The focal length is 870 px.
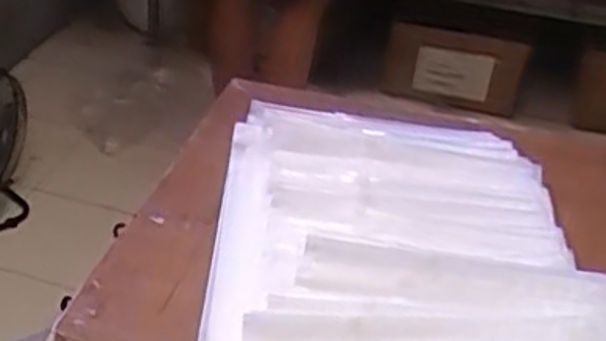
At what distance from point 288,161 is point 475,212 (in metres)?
0.185

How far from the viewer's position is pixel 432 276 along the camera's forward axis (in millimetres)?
752

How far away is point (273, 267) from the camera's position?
0.745 m

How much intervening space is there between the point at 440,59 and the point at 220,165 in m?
1.502

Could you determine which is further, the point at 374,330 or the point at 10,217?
the point at 10,217

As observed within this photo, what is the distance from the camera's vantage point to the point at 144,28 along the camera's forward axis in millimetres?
2323

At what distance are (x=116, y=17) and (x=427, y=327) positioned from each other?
6.062 ft

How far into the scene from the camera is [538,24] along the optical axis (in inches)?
82.99

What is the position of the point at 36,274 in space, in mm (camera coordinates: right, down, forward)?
(-552, 216, 1754)

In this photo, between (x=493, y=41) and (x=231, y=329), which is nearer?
(x=231, y=329)

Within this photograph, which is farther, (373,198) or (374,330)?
(373,198)

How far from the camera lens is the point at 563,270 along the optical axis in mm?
792

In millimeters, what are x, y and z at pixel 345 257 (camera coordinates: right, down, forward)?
(36, 75, 753)

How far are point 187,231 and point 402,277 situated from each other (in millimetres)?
198

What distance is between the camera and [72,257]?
5.836 feet

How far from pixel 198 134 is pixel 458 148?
271mm

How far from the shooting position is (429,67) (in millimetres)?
2312

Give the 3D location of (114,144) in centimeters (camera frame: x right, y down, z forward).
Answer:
(-44.3, -6.4, 202.8)

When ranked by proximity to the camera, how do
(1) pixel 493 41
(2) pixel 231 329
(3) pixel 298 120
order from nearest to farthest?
(2) pixel 231 329
(3) pixel 298 120
(1) pixel 493 41

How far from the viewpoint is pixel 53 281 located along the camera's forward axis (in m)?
1.744

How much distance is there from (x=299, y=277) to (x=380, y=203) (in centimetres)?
13.3

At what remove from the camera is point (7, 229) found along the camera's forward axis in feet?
5.841

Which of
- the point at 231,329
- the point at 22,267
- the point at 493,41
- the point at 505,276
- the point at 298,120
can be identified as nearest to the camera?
the point at 231,329
